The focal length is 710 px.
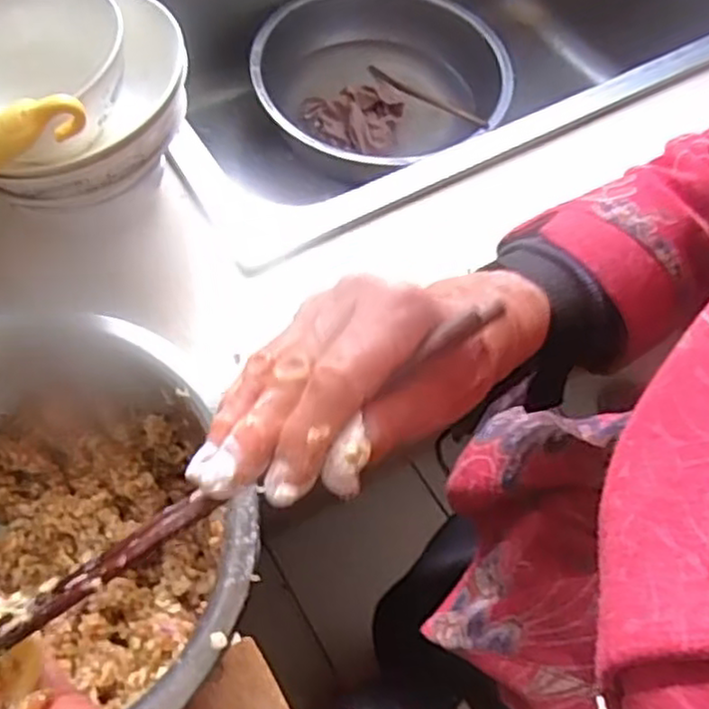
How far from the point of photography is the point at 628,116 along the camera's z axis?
667mm

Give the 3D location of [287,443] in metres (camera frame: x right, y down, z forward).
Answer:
(-0.024, 0.029, 0.238)

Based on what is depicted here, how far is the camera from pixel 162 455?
1.385 feet

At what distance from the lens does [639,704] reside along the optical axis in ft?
0.73

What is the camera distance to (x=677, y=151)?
1.230 feet

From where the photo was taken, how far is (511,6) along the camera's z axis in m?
0.97

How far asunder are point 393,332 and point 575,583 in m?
0.19

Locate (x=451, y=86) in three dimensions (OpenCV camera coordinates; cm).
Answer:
(11.6, -34.8, 92.8)

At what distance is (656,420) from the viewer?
26.7 centimetres

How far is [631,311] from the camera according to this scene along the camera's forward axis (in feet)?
1.13

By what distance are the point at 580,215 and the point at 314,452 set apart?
19.7cm

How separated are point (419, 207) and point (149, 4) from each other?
0.26 m

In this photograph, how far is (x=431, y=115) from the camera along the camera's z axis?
89.5cm

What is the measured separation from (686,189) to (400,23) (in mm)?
652

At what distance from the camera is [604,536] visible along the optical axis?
0.862ft

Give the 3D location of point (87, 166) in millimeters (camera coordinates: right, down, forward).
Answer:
(-172, -121, 424)

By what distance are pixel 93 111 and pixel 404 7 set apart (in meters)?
0.59
